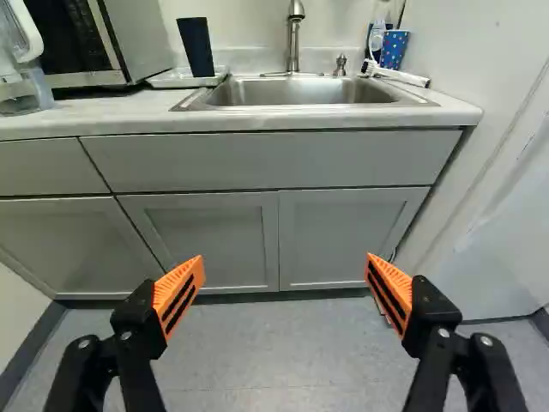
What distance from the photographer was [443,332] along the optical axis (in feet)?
0.349

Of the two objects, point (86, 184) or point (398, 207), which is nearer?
point (86, 184)

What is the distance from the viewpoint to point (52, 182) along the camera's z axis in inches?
20.24

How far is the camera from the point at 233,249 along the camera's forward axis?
76.3cm

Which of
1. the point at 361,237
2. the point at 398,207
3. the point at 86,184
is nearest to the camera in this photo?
the point at 86,184

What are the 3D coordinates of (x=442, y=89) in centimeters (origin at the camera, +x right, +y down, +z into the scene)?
(45.9, -35.6, 57.9)

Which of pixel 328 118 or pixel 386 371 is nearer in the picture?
pixel 328 118

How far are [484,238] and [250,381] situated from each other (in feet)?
2.887

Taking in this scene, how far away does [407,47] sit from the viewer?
725 millimetres

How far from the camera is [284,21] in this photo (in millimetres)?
795

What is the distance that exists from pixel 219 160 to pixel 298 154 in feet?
0.636

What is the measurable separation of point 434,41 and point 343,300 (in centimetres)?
102.9

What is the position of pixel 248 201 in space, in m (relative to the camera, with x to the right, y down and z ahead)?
(-0.101, -0.036, 0.601)

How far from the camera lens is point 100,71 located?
52.0 cm

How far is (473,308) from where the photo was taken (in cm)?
79.8

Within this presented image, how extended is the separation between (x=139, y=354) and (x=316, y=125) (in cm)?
47.1

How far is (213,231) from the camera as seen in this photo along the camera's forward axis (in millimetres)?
689

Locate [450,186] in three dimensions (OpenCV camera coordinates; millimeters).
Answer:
(476, -76, 574)

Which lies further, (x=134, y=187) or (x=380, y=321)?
(x=380, y=321)

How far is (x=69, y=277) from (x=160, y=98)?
0.817 metres

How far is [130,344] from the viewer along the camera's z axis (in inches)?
3.88

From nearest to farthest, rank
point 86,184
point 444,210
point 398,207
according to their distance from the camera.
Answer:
1. point 86,184
2. point 444,210
3. point 398,207

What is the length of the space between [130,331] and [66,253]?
912 millimetres
